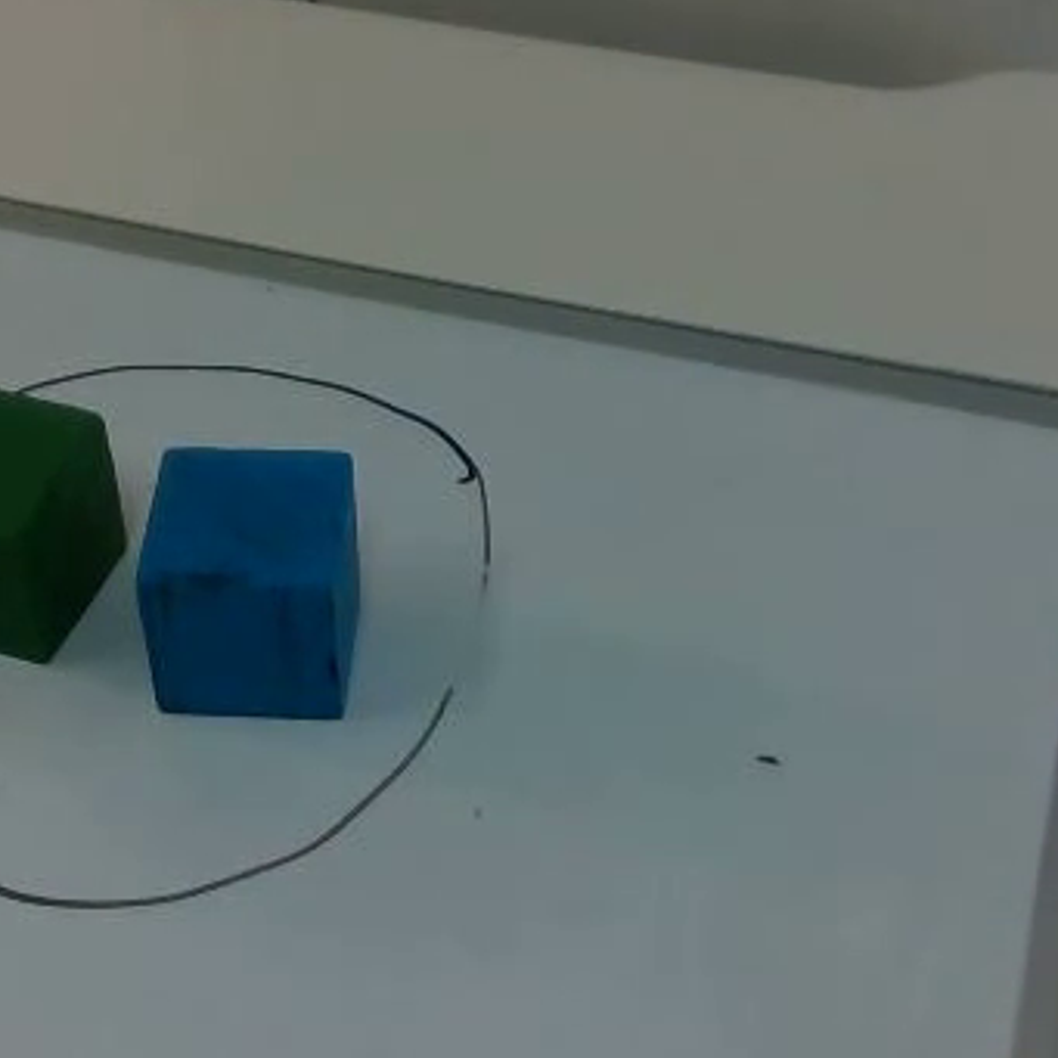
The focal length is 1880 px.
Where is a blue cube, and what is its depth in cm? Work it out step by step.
Position in the image: (249, 538)
Edge pixels: (244, 716), (252, 449)
Size in the image = √((252 - 244)² + (716 - 449)²) = 267 px
Physical size ≈ 6.8 cm
Depth = focal length · physical size / size in the image = 1880 · 6.8 / 267 = 47.9 cm
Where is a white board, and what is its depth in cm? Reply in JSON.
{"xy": [677, 1016], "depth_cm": 43.2}
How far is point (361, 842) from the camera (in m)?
0.466
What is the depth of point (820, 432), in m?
0.566
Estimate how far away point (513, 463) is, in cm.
55.8
